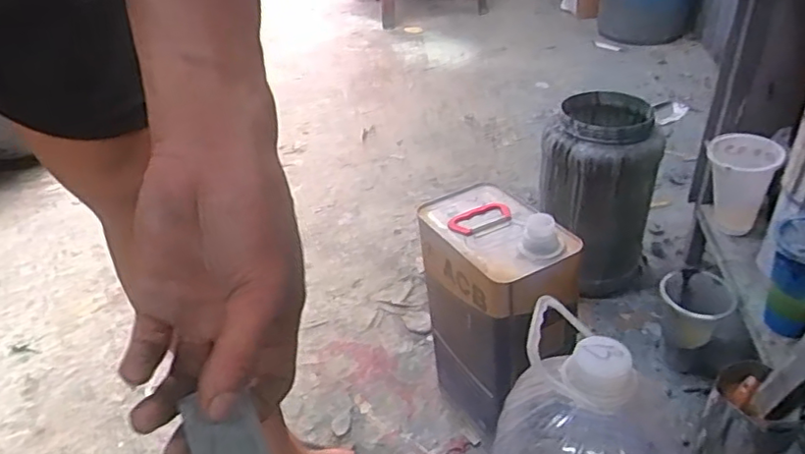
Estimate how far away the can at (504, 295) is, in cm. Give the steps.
Edges: (458, 190), (490, 440)
True span ≈ 30.7 cm
Span in pixels = √((490 - 458)² + (440 - 190)²) = 252 px
Focal length ≈ 620 px
Depth = focal length · true span / span in pixels = 620 · 30.7 / 252 = 75.5 cm
